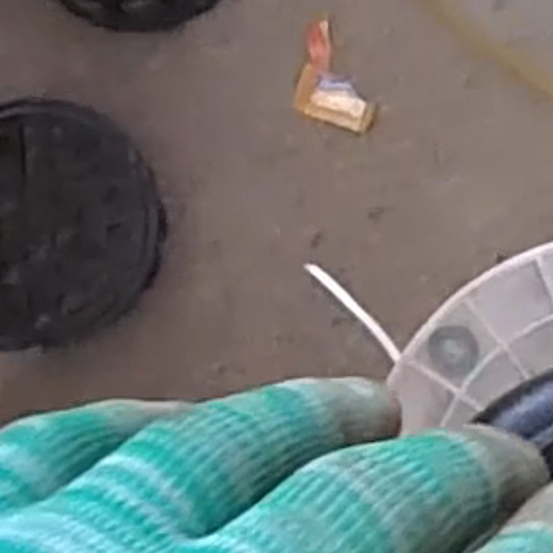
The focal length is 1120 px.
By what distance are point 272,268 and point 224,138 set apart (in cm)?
7.8

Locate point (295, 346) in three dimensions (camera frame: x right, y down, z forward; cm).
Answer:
(1.2, 3.8, 62.5)

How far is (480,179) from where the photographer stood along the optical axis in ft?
1.976

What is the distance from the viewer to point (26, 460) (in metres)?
0.178

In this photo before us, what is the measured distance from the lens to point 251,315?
0.631 meters

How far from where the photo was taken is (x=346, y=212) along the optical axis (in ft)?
2.042

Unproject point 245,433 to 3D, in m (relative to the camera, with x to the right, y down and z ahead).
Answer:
(-0.004, 0.024, 0.176)

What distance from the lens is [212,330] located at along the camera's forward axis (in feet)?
2.072

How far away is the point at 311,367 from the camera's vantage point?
62.3 centimetres

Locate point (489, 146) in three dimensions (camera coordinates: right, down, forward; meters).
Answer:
(0.117, -0.071, 0.600)

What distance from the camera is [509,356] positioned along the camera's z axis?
38.9cm

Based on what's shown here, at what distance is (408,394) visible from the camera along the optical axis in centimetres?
40.2

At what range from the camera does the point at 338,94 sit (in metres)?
0.615
